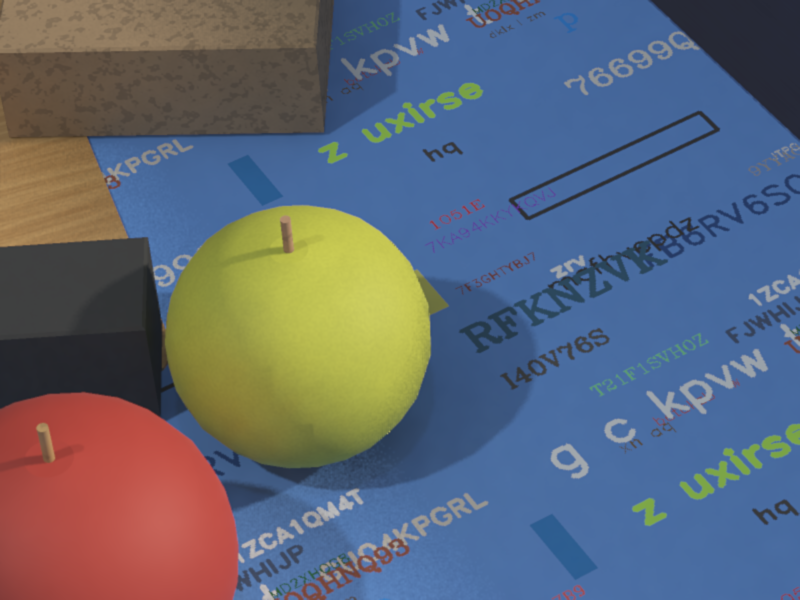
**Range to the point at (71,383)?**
68.6 cm.

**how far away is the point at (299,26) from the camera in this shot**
75.0 cm.

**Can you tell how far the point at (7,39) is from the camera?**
75.2 cm.

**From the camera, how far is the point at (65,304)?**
68.0 cm.

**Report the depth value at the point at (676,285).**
72.2 cm.

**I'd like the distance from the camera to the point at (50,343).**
67.5 cm.

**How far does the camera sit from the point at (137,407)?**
62.5 cm.

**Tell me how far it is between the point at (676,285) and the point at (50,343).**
16.4 cm.

